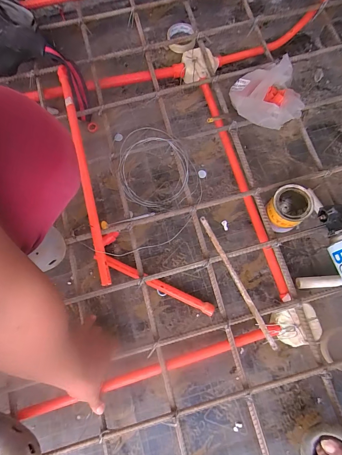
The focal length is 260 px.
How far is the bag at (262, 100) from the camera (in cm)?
66.5
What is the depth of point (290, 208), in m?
0.578
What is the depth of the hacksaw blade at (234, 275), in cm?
57.0
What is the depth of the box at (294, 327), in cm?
58.5
